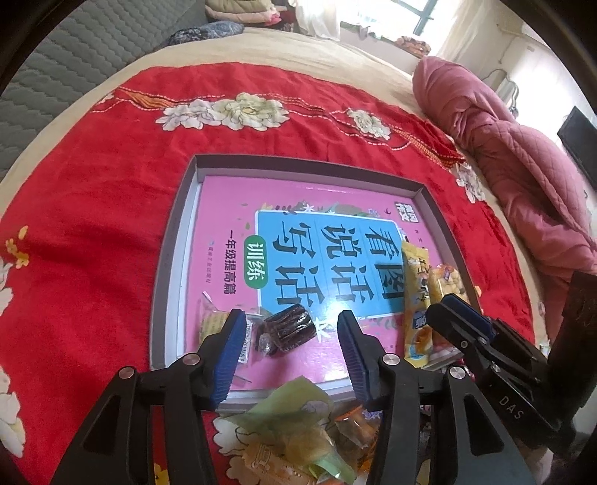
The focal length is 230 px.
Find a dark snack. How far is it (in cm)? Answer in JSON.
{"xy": [291, 327], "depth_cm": 14.7}
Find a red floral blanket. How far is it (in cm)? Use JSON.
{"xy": [100, 244], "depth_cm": 15.2}
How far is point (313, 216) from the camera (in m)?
0.23
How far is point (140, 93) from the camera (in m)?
0.28
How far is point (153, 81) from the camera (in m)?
0.31
